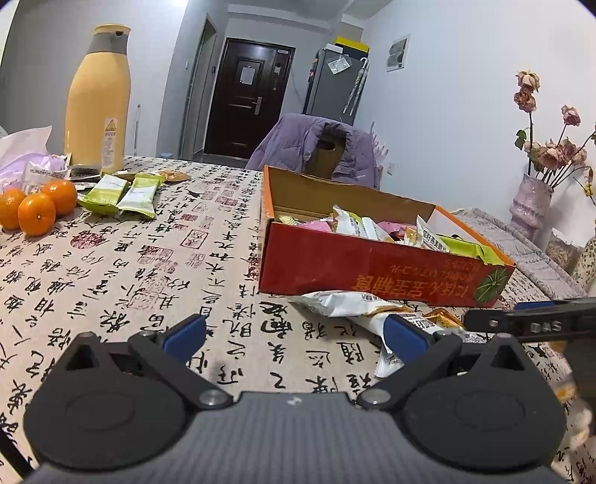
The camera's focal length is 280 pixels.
How far does the camera sit from the tall yellow bottle at <98, 101>? -> Roughly 35.8 cm
Report the depth value at pixel <130, 110>. -> Roughly 213.3 cm
depth of pixel <183, 139> -> Roughly 331.7 cm
Is pixel <430, 312> further back in the scene than pixel <266, 14>? -> No
